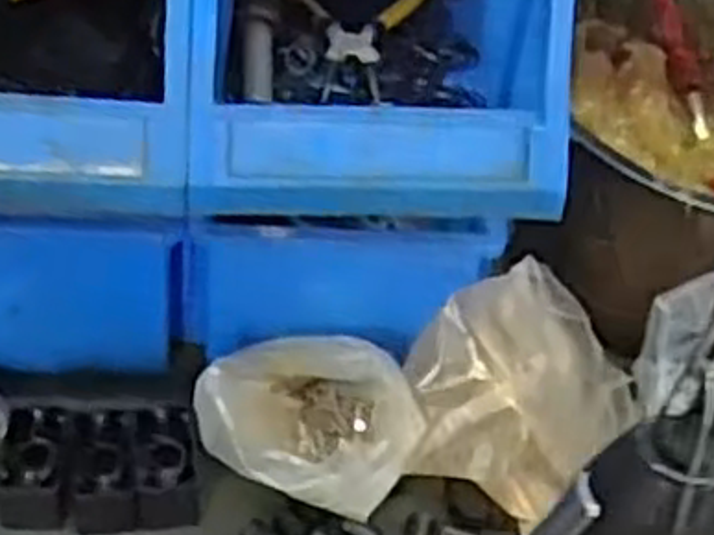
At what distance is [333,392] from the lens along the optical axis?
66.0cm

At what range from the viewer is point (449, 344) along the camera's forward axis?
24.13 inches

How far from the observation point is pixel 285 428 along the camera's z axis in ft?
2.08

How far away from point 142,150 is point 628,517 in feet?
0.93

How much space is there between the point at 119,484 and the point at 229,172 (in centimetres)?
17.0

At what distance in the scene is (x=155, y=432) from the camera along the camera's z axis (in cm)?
60.7

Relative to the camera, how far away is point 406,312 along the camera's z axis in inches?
25.19

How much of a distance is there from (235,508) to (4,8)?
261mm

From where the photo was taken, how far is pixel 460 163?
51.3cm

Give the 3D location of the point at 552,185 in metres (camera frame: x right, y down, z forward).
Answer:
(0.079, -0.033, 0.511)

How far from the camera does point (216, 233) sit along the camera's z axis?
1.944 feet

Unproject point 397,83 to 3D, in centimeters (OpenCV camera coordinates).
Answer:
(2.0, -8.9, 61.8)

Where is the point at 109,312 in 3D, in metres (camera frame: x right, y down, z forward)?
(-0.126, 0.023, 0.640)

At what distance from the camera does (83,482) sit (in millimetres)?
583

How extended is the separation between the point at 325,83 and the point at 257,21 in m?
0.04

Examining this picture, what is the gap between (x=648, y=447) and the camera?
27.5 centimetres

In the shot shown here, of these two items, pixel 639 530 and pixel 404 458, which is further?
pixel 404 458

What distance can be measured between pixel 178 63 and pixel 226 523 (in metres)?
0.22

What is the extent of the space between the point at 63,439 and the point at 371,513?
0.15 metres
